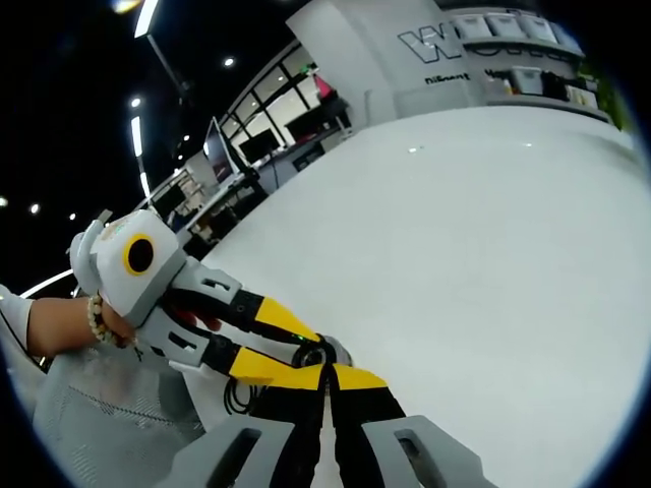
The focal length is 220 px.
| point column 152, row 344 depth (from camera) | 0.10 metres. |
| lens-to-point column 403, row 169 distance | 0.35 metres. |
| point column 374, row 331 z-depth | 0.15 metres. |
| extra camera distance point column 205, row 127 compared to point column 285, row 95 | 0.60 metres. |
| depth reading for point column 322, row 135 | 2.00 metres. |
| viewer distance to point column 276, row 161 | 1.93 metres. |
